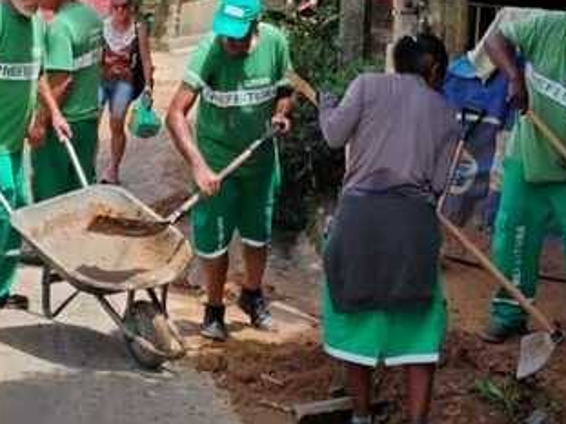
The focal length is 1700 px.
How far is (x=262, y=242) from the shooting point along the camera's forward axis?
8.85 meters

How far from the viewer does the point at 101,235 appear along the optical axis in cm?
835

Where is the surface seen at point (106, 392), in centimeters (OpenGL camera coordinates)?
(-79, -81, -761)

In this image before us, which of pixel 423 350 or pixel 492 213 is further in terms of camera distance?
pixel 492 213

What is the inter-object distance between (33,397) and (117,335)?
126cm

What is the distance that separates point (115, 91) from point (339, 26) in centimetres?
256

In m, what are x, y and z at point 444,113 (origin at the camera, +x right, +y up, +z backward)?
(0.66, 0.40, -7.03)

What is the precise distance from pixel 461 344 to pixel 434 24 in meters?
2.82

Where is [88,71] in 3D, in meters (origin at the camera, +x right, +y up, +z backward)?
(-1.17, 0.85, -10.20)

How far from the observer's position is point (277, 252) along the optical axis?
1168 cm

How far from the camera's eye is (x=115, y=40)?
12919 millimetres

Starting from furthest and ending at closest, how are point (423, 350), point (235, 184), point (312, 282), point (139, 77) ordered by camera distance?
point (139, 77) > point (312, 282) > point (235, 184) > point (423, 350)

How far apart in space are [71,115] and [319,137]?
2.72 metres

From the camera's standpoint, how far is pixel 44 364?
313 inches

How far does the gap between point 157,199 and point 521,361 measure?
5.47 meters

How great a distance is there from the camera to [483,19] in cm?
1124

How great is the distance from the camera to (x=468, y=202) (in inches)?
453

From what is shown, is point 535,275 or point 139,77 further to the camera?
point 139,77

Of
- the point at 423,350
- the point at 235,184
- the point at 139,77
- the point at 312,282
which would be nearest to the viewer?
the point at 423,350

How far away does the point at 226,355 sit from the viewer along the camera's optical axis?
835 centimetres

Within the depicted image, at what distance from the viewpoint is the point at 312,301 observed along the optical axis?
10268 mm

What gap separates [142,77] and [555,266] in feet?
11.9
